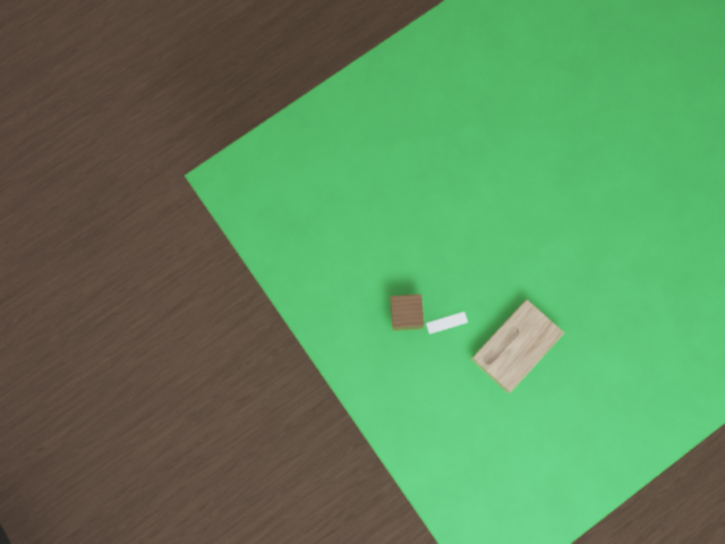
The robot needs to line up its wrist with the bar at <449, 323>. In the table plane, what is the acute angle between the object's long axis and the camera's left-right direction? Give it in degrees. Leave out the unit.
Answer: 16
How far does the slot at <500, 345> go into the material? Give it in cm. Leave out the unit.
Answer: 0.8
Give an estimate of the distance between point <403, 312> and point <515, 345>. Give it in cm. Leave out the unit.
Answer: 18.5
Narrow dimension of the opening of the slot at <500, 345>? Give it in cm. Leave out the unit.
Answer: 1.7
